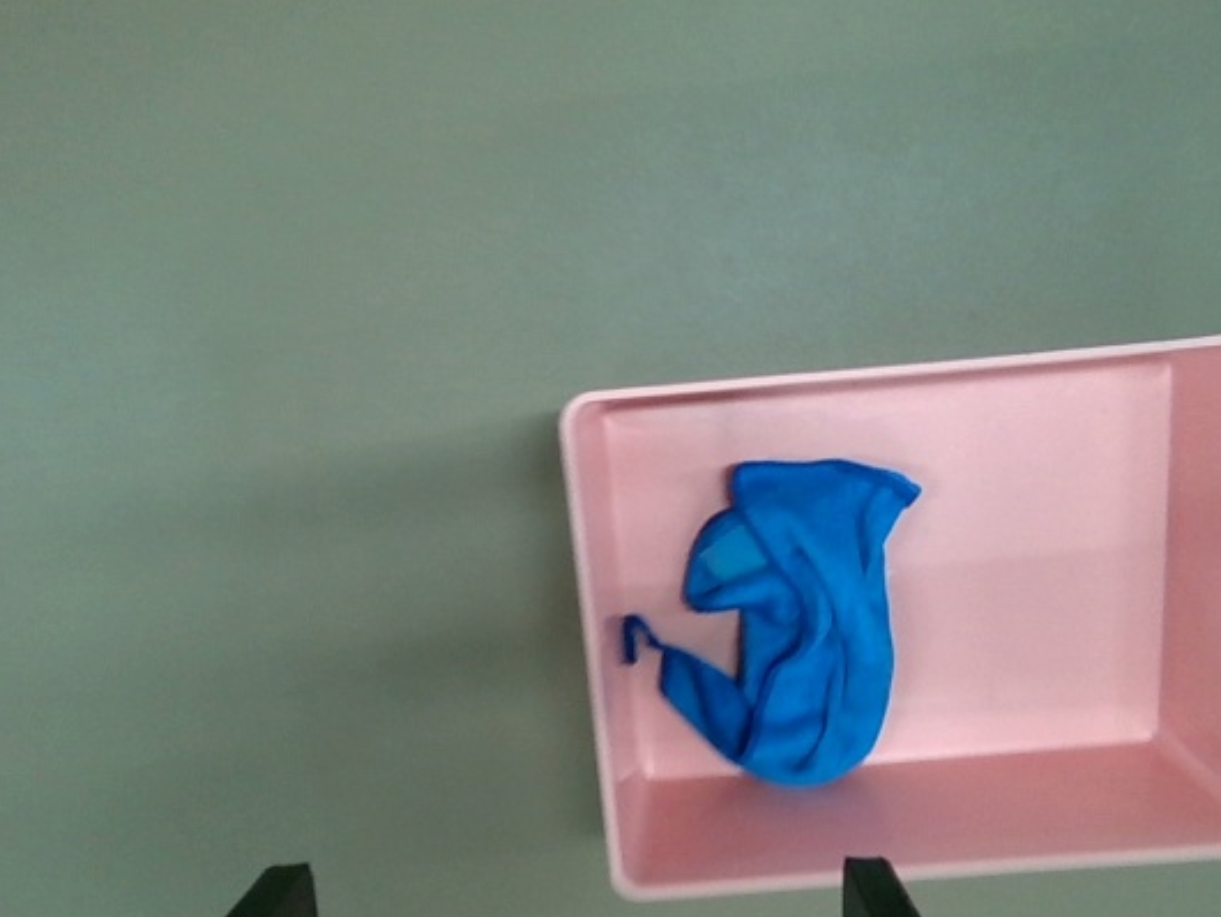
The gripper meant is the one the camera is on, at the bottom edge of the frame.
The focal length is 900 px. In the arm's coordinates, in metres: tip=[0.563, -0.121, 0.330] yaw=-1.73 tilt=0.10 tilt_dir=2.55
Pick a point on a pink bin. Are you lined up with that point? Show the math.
Pink bin: pixel (1106, 547)
Going straight down, the gripper lands at: (639, 534)
Gap right in the image: about 0.253 m
Gap up in the image: about -0.007 m
Image right, in the arm's axes = (cos(yaw), sin(yaw)) = (cos(-1.73), sin(-1.73)) = (-0.159, -0.987)
Image up, in the arm's axes = (-sin(yaw), cos(yaw)) = (0.987, -0.159)
Move = gap right * image right + gap up * image up = 0.253 * (-0.159, -0.987) + (-0.007) * (0.987, -0.159) = (-0.047, -0.249) m
Target = tip + move = (0.563, -0.121) + (-0.047, -0.249) = (0.516, -0.370) m
Length of the move = sqrt((-0.047)^2 + (-0.249)^2) = 0.253 m
Lined up (within 0.02 m)? 0.253 >= 0.02, so no
